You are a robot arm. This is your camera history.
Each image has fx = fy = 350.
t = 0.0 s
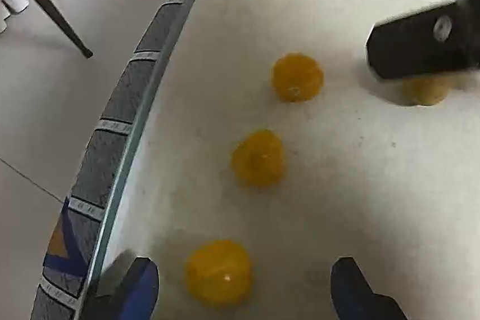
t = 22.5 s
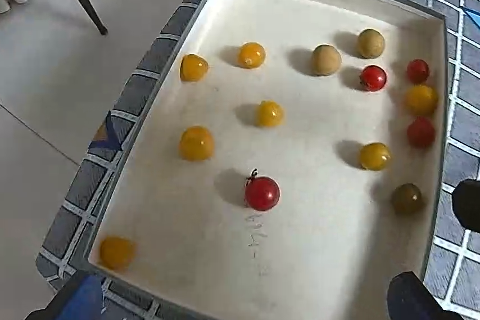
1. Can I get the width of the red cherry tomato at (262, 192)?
around 1.0 inches
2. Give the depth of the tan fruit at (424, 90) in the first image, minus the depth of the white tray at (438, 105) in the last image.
-4.2 inches
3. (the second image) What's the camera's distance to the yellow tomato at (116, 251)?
around 8.6 inches
